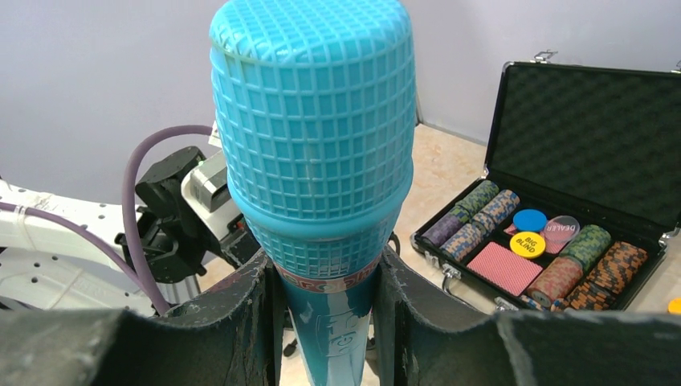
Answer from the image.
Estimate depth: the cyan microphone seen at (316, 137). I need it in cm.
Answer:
Approximately 6.4 centimeters.
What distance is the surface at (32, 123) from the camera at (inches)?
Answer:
Estimated at 23.1 inches.
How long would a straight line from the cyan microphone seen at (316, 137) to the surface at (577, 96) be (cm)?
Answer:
Looks like 60.8 centimeters.
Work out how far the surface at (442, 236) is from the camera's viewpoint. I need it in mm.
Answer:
Depth: 592 millimeters.
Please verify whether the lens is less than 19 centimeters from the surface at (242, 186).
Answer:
yes
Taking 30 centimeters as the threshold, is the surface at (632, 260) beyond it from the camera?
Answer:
yes
